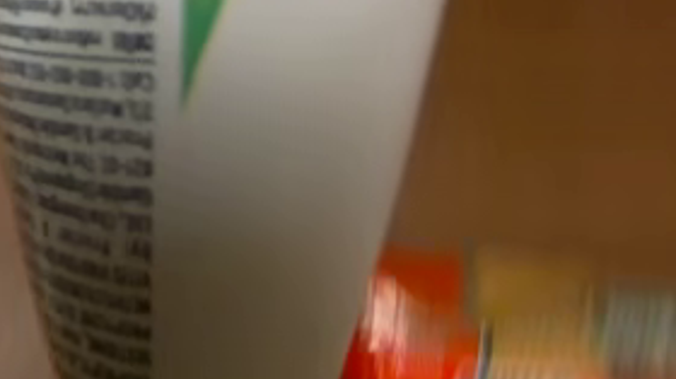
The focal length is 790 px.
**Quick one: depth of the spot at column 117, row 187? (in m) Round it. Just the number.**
0.06

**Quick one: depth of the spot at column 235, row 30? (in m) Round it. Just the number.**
0.05

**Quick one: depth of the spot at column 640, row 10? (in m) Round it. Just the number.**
0.48

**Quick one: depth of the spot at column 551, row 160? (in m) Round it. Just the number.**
0.44

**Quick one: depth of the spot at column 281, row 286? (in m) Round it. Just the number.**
0.06

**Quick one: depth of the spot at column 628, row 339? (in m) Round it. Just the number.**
0.39

